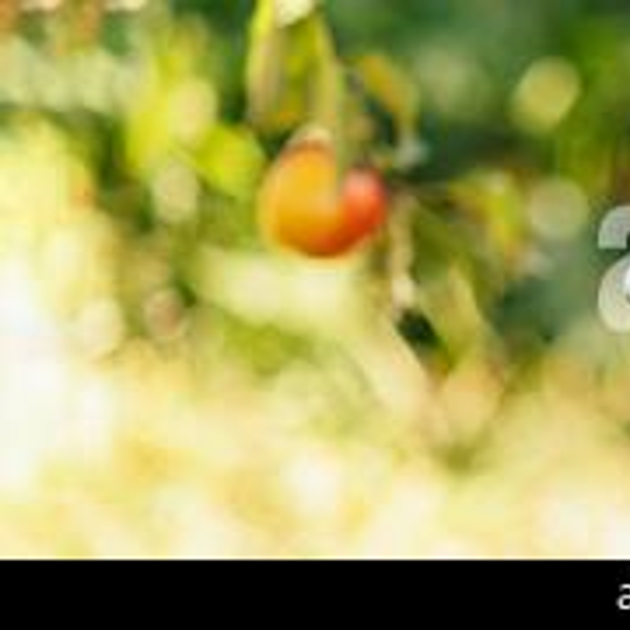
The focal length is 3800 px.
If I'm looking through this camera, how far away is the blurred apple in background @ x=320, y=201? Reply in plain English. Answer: The blurred apple in background @ x=320, y=201 appears at a camera distance of 222.8 cm.
